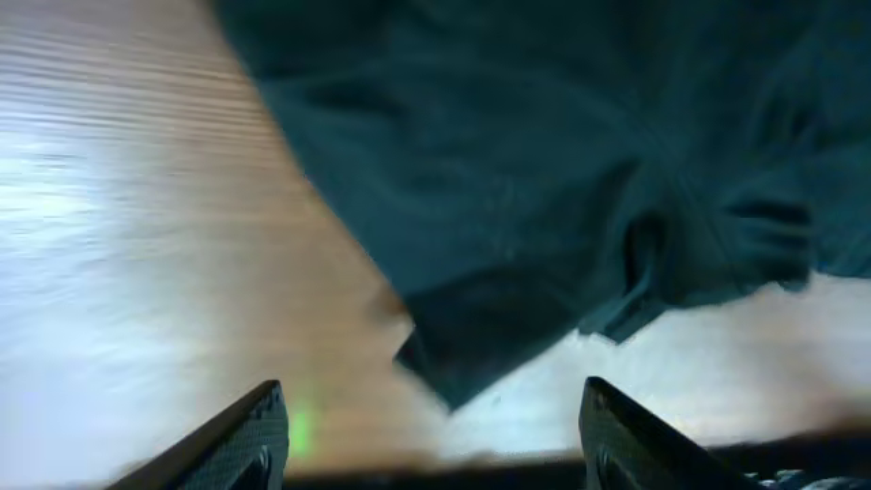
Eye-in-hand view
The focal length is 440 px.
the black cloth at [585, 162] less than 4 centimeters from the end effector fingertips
no
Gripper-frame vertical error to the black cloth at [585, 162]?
3.3 centimeters up
